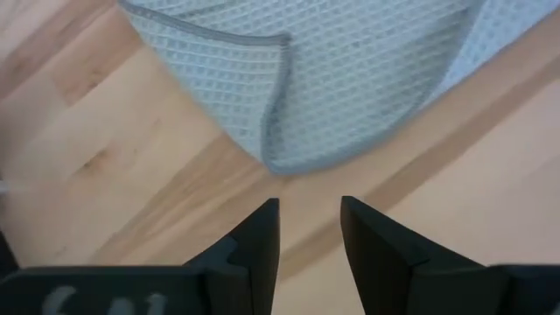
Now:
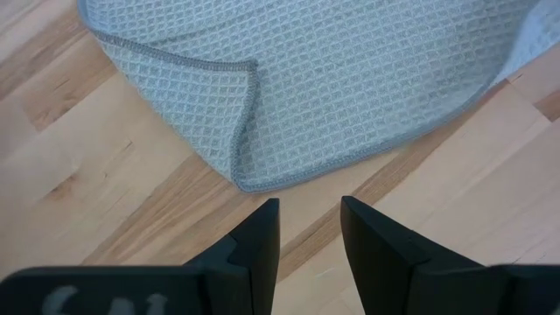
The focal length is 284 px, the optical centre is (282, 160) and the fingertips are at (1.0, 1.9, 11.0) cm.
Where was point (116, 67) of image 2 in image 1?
[144, 41]
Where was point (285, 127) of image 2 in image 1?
[318, 106]
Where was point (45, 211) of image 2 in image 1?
[77, 186]
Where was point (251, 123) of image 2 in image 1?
[282, 102]
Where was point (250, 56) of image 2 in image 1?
[283, 29]
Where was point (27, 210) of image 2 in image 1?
[59, 185]
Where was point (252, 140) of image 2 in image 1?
[283, 120]
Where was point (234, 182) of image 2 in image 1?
[265, 163]
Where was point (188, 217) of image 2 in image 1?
[217, 197]
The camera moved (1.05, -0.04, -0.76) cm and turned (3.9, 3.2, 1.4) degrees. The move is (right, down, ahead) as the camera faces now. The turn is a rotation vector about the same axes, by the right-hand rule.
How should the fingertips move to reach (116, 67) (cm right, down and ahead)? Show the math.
Same point in image 1: (144, 41)
Lens distortion: small
Corrected for the turn = (144, 41) rotated by (-3.9, -3.2, -1.4) degrees = (125, 64)
Shift in x = 125 − 116 = 9 px, too small to triangulate
Depth by eye ≈ 21.9 cm
Right of the camera = (x − centre x) × depth / focal length = (116 − 282) × 21.9 / 284 = -12.8 cm
Down from the camera = (y − centre y) × depth / focal length = (67 − 160) × 21.9 / 284 = -7.2 cm
Offset = (right, down, depth) − fingertips = (-12.8, -7.2, 21.9) − (1.0, 1.9, 11.0) = (-13.8, -9.1, 10.9) cm
If I closed now, would that point be between the fingertips? no
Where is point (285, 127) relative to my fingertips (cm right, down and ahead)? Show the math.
Same point in image 1: (318, 106)
Lens distortion: small
Corrected for the turn = (318, 106) rotated by (-3.9, -3.2, -1.4) degrees = (301, 125)
Shift in x = 301 − 285 = 16 px
Pixels from centre = 301 − 282 = 19 px
Depth = (focal length × move right − pixels from centre × move ahead) / shift = (284 × 1.05 − 19 × (-0.76)) / 16 = (298.2 − (-14.44)) / 16 = 312.64 / 16 = 19.5 cm
Right of the camera = (x − centre x) × depth / focal length = (285 − 282) × 19.5 / 284 = 0.2 cm
Down from the camera = (y − centre y) × depth / focal length = (127 − 160) × 19.5 / 284 = -2.3 cm
Offset = (right, down, depth) − fingertips = (0.2, -2.3, 19.5) − (1.0, 1.9, 11.0) = (-0.8, -4.2, 8.5) cm
If I closed now, would that point be between the fingertips? no
